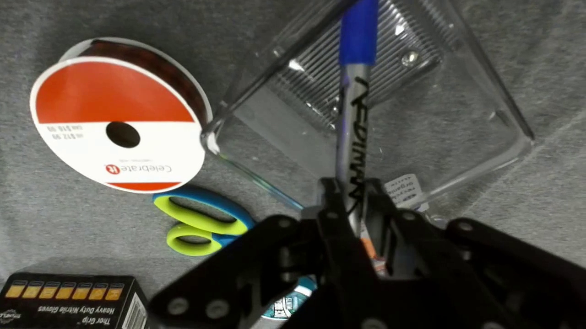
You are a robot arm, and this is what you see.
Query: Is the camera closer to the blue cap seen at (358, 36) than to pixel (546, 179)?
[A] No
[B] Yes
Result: B
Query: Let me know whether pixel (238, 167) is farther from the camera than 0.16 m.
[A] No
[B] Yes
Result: B
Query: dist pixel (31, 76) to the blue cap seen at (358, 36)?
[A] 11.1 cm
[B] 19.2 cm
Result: B
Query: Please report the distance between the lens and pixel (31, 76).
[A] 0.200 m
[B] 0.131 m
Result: A
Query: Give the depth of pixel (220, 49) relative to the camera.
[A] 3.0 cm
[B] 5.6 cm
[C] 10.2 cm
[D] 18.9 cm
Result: D
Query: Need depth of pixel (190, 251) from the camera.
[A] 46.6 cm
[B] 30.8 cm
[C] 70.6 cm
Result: B
